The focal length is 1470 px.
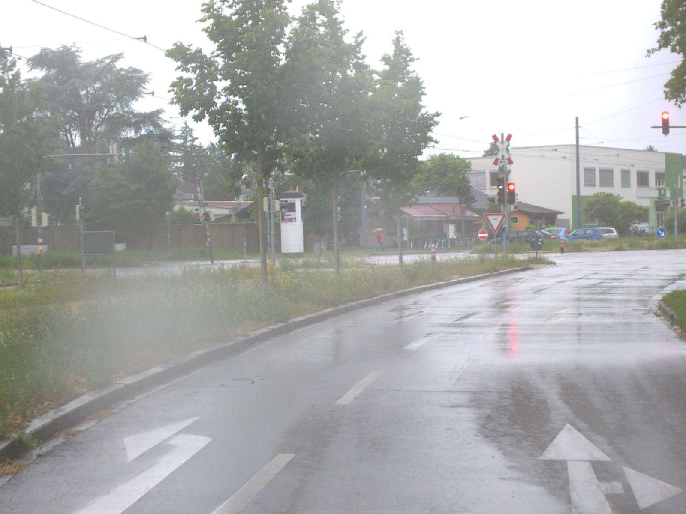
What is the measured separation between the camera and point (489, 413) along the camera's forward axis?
12.7 m

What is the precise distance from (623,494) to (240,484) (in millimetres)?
2332

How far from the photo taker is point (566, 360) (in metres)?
17.6

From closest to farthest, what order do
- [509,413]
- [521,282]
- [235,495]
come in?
1. [235,495]
2. [509,413]
3. [521,282]

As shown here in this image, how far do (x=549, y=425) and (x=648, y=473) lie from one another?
243 centimetres

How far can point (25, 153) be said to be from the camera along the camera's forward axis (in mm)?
38344

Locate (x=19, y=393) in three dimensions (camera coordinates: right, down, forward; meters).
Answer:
(-2.53, 1.06, 11.51)

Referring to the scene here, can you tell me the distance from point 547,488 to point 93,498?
9.04ft

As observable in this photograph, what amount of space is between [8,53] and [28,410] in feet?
98.1

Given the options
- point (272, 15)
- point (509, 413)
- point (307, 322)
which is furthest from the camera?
point (272, 15)

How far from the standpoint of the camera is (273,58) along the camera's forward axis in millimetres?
25800

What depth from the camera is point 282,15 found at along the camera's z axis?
25166 millimetres

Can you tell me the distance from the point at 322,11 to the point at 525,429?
1646 centimetres

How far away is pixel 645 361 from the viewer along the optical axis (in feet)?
58.1

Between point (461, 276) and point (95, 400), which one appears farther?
point (461, 276)

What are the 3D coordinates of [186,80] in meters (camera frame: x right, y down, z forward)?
(-2.79, -3.12, 26.18)

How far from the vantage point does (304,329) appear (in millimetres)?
22716

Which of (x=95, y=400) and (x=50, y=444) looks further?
(x=95, y=400)

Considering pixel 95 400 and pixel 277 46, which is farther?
pixel 277 46

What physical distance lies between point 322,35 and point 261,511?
19262 millimetres

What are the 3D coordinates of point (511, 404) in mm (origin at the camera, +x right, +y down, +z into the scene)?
(1530, 1325, 13324)

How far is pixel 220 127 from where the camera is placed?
2626cm

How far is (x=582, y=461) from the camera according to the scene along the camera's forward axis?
10164 millimetres
